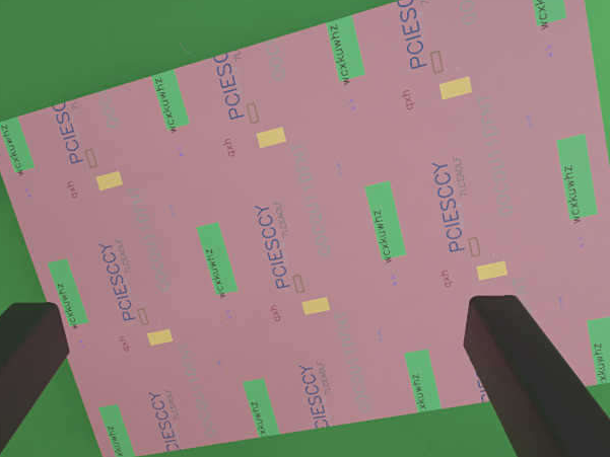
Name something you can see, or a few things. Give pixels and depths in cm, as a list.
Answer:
- book (325, 219): 18.9 cm

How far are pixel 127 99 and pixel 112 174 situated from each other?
0.100 feet

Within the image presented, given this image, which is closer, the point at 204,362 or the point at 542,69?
the point at 542,69

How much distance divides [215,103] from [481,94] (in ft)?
0.318

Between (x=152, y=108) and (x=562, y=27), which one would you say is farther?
(x=152, y=108)

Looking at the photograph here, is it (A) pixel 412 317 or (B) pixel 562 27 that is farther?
(A) pixel 412 317

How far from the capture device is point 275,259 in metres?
0.195

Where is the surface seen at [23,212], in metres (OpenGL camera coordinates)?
(-0.118, 0.007, -0.204)

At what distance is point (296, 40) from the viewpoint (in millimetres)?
177

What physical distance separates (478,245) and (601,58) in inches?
3.28

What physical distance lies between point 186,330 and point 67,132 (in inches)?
3.70

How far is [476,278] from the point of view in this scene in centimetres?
18.6

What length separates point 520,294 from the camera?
18.6 centimetres

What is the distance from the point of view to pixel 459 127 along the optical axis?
17.6 cm

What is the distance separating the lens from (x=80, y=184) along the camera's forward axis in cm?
19.9

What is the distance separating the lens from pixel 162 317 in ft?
0.676

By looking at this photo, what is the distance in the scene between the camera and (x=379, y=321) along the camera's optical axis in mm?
195

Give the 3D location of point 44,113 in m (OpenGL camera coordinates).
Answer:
(-0.104, 0.046, -0.195)
